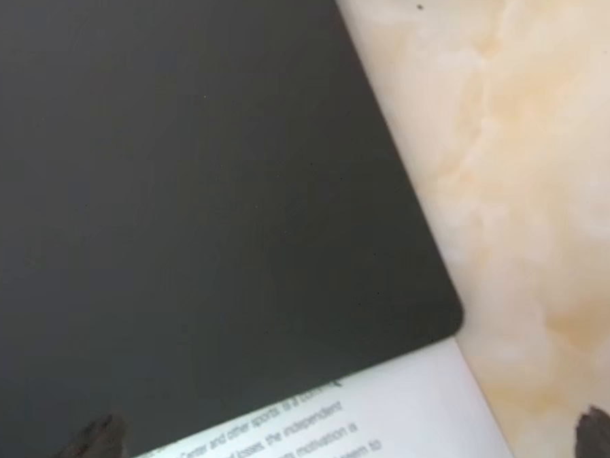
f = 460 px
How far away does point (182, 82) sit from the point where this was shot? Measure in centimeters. 16.0 centimeters
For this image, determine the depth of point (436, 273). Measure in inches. 4.9 inches
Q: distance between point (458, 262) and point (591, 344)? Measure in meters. 0.036 meters
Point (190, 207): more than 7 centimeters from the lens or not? yep
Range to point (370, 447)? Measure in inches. 5.3 inches
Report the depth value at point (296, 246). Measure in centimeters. 14.2 centimeters
